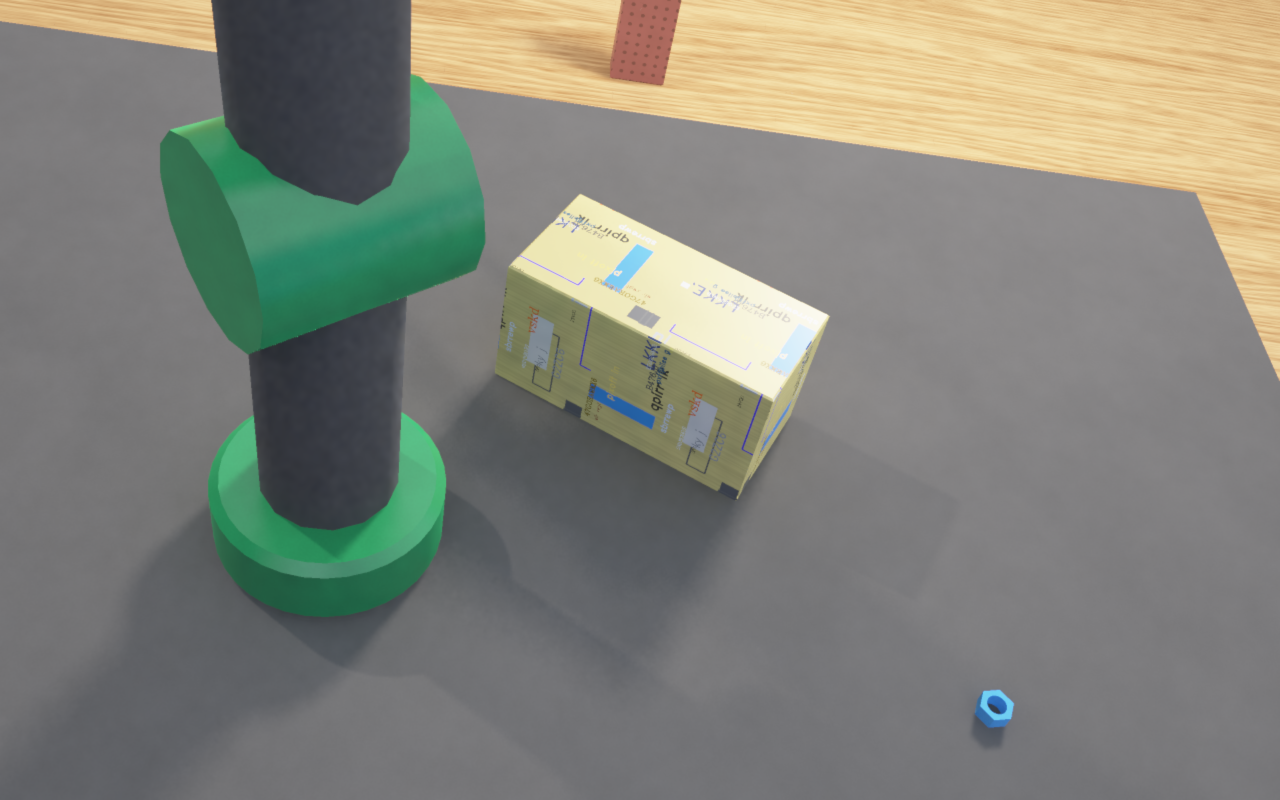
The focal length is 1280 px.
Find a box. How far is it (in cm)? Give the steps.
Pixel: (655, 343)
Edges: (604, 430), (694, 250)
Apparent size = √((694 - 604)² + (430 - 250)²) = 201 px
True size ≈ 9.0 cm
Distance from the camera = focal length × true size / apparent size = 1280 × 9.0 / 201 = 57.3 cm
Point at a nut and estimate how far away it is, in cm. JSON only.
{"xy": [999, 703], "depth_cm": 52.1}
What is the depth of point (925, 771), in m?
0.498
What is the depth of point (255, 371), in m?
0.434
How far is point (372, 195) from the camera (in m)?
0.373
